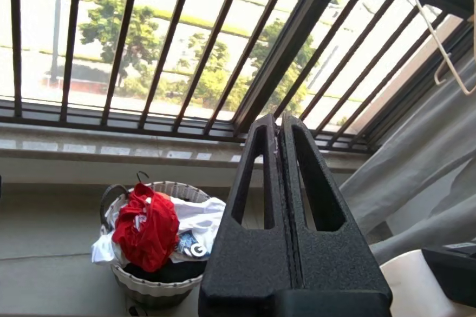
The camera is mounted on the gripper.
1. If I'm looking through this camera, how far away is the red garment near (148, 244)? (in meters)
Roughly 0.957 m from the viewpoint.
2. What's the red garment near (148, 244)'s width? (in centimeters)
Best guess: 19.8 cm.
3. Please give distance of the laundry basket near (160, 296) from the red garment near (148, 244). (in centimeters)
The distance is about 19.1 cm.
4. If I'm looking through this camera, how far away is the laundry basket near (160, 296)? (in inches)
It's 40.7 in away.
